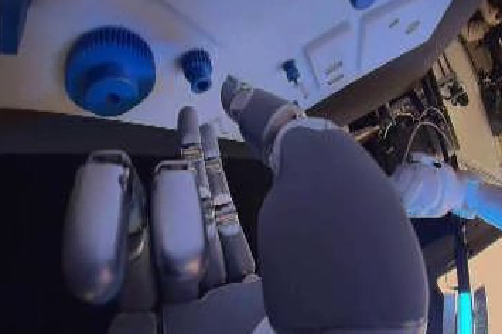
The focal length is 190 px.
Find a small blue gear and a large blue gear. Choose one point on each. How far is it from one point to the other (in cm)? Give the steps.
Small blue gear: at (195, 64), depth ≈ 12.8 cm
Large blue gear: at (109, 68), depth ≈ 8.6 cm
Gap across the image ≈ 4.4 cm
Depth gap = 12.8 - 8.6 = 4.2 cm
Straight-line distance = √(gap across the image² + depth gap²) = √(4.4² + 4.2²) = 6.1 cm
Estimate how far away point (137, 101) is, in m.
0.118
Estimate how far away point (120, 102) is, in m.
0.105
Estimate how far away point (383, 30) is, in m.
0.172
